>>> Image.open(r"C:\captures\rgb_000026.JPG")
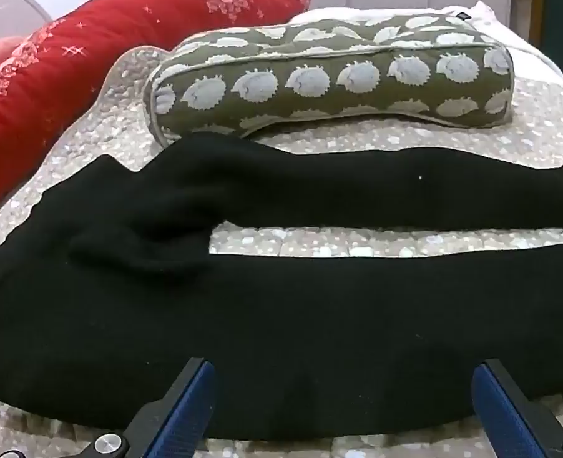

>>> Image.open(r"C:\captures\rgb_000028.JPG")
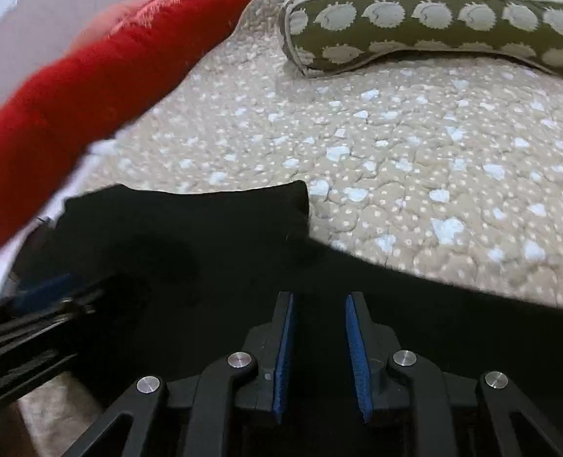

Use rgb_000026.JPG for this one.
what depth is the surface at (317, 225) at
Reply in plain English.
As far as I can tell, the surface at (317, 225) is 0.274 m from the camera.
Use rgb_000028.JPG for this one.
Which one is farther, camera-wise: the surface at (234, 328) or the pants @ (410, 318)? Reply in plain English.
For the surface at (234, 328) versus the pants @ (410, 318), the deeper object is the surface at (234, 328).
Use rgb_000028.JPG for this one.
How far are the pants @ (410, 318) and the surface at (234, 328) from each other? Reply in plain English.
From the pants @ (410, 318) to the surface at (234, 328) it is 0.076 m.
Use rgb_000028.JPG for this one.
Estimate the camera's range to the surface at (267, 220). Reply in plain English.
The surface at (267, 220) is at a depth of 0.159 m.
